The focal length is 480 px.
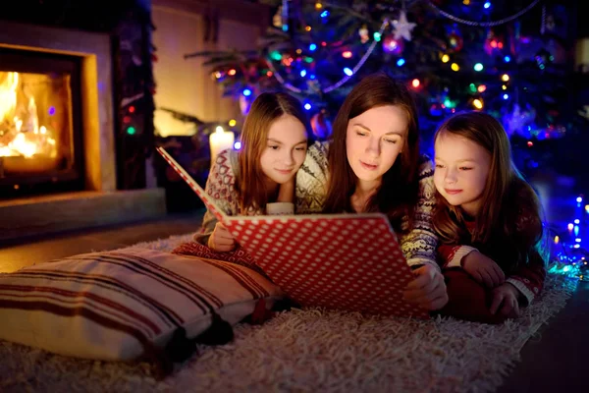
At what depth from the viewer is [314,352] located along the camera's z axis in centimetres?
101

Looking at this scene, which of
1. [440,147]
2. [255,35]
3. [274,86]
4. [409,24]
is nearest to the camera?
[440,147]

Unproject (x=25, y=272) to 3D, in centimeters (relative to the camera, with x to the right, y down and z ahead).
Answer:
(-68, 19, 122)

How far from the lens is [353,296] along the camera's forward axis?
1.15 m

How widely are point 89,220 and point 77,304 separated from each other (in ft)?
5.64

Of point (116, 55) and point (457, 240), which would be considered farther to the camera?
point (116, 55)

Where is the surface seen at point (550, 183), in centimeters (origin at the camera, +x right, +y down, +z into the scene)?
(239, -12, 451)

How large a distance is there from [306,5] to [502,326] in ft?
7.23

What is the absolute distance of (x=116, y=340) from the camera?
93cm

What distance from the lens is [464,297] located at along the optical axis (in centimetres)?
118

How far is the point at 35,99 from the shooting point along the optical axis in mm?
2537

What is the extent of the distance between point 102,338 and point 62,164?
206 cm

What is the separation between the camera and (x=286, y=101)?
4.64 ft

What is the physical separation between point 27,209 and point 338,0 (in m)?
1.93

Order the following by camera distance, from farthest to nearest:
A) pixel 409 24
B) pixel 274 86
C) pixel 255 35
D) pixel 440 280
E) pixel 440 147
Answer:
pixel 255 35 → pixel 274 86 → pixel 409 24 → pixel 440 147 → pixel 440 280

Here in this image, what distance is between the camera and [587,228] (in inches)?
69.4

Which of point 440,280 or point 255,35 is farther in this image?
point 255,35

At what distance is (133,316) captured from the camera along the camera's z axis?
38.3 inches

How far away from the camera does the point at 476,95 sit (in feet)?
7.95

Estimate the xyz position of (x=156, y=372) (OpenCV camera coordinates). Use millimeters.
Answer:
(-260, 332, 907)

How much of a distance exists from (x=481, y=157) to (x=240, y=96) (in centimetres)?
207

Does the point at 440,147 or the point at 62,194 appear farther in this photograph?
the point at 62,194

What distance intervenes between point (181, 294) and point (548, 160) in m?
2.85
